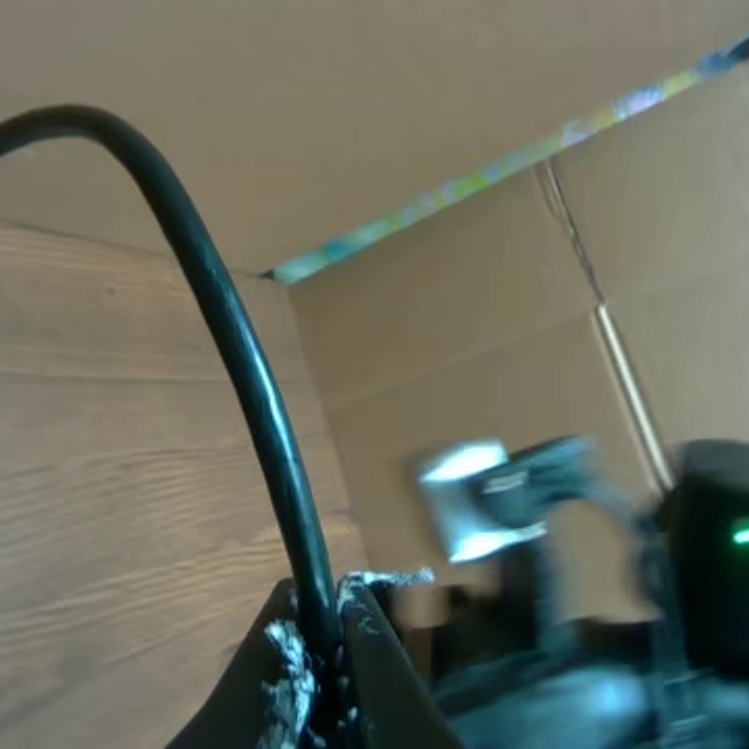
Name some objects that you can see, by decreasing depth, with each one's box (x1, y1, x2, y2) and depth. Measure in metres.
brown cardboard panel: [291, 171, 595, 408]; 0.947 m
brown cardboard panel: [329, 316, 649, 616]; 0.902 m

